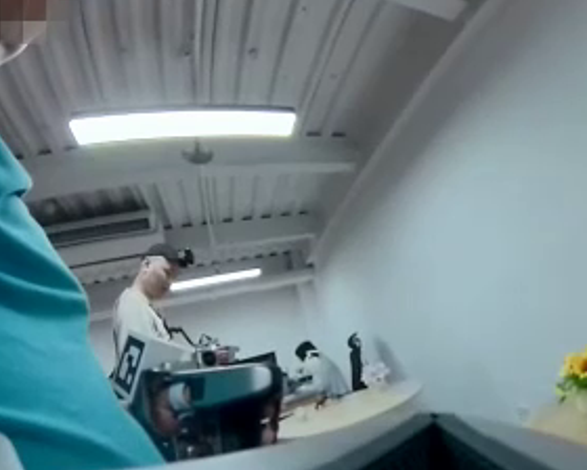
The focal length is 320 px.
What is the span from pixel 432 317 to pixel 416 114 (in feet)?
5.141

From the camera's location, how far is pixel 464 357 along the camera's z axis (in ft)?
6.139

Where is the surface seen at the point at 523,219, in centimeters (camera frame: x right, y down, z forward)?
(113.7, -10.9, 131.2)

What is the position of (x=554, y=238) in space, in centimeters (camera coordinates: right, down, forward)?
(119.1, -1.3, 112.9)

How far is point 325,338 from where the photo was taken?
5186mm

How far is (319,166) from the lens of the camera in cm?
299.7

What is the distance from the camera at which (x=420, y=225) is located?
7.360ft

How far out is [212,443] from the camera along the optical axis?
11.49 inches

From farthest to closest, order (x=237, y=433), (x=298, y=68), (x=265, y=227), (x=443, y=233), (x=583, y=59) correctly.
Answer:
(x=265, y=227) → (x=298, y=68) → (x=443, y=233) → (x=583, y=59) → (x=237, y=433)

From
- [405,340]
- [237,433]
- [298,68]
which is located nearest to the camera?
[237,433]

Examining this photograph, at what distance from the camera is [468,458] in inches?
2.61

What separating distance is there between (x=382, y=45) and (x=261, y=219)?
115.93 inches

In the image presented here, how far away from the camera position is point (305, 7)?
71.55 inches

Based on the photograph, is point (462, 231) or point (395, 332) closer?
point (462, 231)

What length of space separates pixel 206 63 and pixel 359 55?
1.051 metres

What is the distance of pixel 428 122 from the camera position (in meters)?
2.024

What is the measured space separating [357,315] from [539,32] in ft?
10.813

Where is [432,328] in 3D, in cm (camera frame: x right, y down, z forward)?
(104.1, 73.2, 221.5)

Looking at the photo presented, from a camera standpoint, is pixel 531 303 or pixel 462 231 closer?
pixel 531 303

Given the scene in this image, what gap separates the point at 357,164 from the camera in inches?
119.38

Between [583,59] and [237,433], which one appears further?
[583,59]

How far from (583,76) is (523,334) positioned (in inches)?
54.34

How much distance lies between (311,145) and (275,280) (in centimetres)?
271.0
